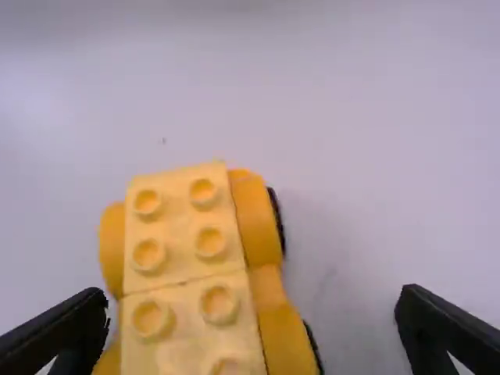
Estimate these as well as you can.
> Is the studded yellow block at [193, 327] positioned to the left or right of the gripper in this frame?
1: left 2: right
1
